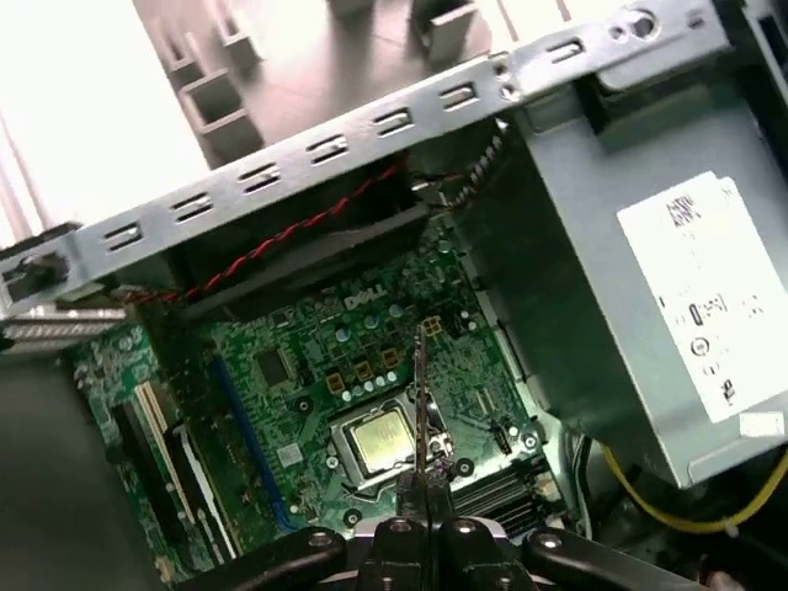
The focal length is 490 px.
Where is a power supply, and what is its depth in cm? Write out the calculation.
Location: (651, 270)
Edges: (579, 95), (732, 466)
Apparent size = sqrt((732 - 579)^2 + (466 - 95)^2) = 401 px
Physical size: about 13.6 cm
Depth = focal length * physical size / apparent size = 490 * 13.6 / 401 = 16.6 cm
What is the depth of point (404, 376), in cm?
30.3
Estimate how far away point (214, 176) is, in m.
0.145
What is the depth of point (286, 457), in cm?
29.9
